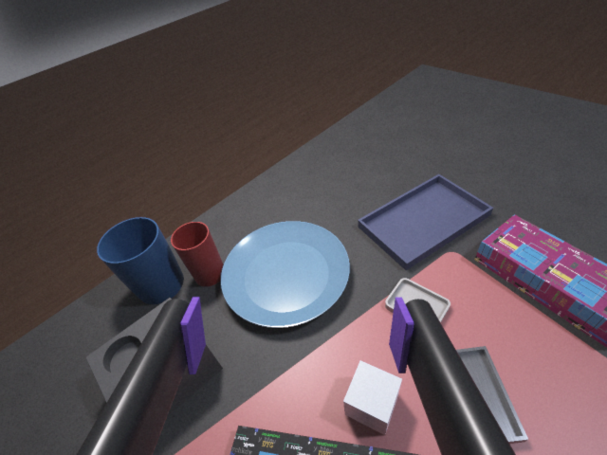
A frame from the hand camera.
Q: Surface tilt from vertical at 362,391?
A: ~90°
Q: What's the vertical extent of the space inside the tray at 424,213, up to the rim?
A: ~1.4 cm
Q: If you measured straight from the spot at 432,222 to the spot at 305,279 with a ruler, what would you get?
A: ~23.6 cm
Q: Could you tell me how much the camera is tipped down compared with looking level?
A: ~46°
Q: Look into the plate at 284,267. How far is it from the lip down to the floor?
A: ~1.8 cm
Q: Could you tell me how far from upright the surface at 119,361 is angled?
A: ~90°
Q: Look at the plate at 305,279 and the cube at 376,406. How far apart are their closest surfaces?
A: ~8.9 cm
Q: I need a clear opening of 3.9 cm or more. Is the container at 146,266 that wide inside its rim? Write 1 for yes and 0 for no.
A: 1
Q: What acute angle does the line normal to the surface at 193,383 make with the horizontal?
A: ~0°
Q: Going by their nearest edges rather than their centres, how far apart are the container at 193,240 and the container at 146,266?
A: ~1.1 cm
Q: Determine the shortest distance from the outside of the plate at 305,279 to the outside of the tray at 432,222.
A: ~5.4 cm
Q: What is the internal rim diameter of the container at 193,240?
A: ~5.2 cm
